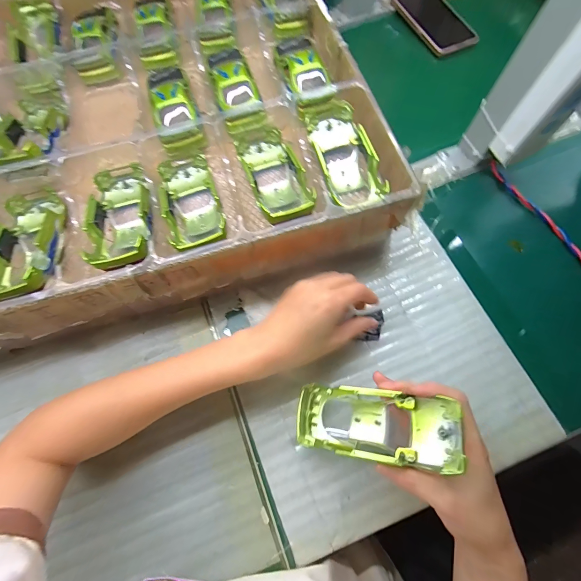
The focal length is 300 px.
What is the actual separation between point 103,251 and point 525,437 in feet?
1.423

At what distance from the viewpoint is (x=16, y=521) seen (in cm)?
18.6

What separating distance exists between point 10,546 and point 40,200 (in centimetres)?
31.4

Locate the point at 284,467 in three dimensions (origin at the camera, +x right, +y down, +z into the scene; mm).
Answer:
(-6, 168, 280)

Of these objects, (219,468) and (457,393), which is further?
(219,468)

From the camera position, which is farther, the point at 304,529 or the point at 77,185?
the point at 77,185

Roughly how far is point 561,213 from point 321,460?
420 millimetres

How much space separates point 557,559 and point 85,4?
46.88 inches

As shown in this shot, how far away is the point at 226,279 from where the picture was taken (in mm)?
287

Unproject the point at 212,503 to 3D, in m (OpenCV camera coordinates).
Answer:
(-0.073, 0.200, 0.276)

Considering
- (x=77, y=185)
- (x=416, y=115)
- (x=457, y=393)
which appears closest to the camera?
(x=457, y=393)

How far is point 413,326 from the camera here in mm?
320

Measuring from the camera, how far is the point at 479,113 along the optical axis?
35.0 cm

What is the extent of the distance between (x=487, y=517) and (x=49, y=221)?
1.475ft

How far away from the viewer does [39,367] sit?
12.81 inches

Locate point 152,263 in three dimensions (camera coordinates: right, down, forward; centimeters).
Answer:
(-11.8, -2.3, 25.2)

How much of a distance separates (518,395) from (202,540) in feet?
1.080

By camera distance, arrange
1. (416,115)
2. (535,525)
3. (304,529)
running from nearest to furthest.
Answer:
1. (304,529)
2. (416,115)
3. (535,525)

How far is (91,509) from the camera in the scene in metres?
0.275

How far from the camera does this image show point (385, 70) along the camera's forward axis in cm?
56.0

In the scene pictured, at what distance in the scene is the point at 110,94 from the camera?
389 millimetres

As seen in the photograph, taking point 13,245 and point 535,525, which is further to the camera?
point 535,525

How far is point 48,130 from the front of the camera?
327 millimetres
